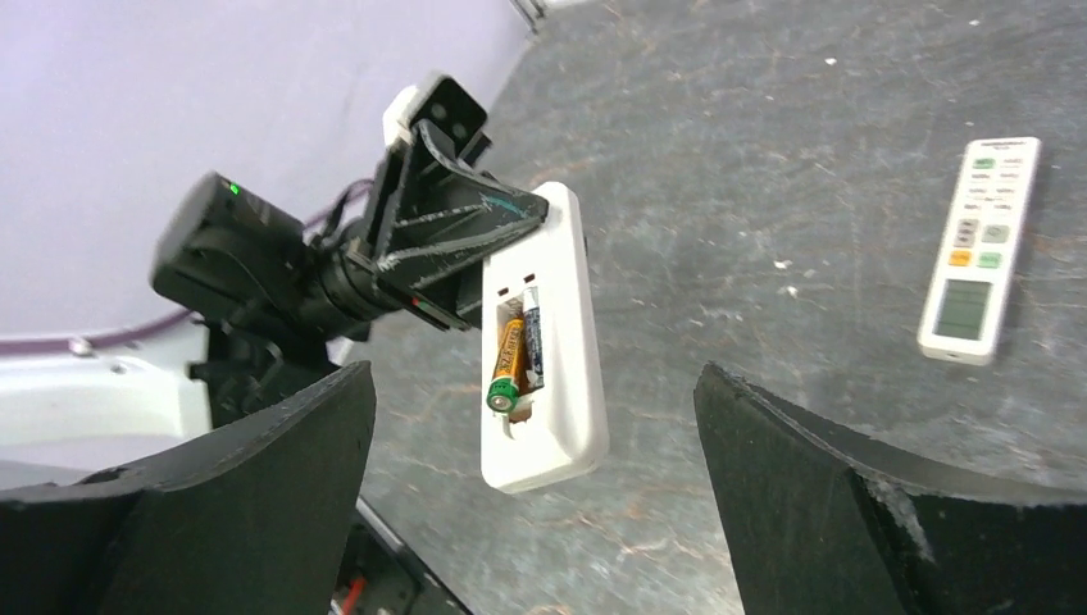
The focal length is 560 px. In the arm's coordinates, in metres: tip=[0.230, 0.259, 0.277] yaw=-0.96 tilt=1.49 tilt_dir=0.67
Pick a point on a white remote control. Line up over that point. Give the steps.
White remote control: pixel (986, 218)
Where the gripper would land: (790, 538)
Error right in the image: about 0.159 m
Error up in the image: about 0.159 m
Image right, in the arm's axes = (cos(yaw), sin(yaw)) = (cos(-0.96), sin(-0.96)) = (0.574, -0.819)
Image up, in the arm's axes = (-sin(yaw), cos(yaw)) = (0.819, 0.574)
Move = error right * image right + error up * image up = 0.159 * (0.574, -0.819) + 0.159 * (0.819, 0.574) = (0.221, -0.039) m
New position = tip + move = (0.230, 0.259) + (0.221, -0.039) = (0.451, 0.220) m
Length of the move = sqrt(0.221^2 + (-0.039)^2) = 0.224 m
Lined up to begin with (within 0.02 m)? 0.224 >= 0.02, so no
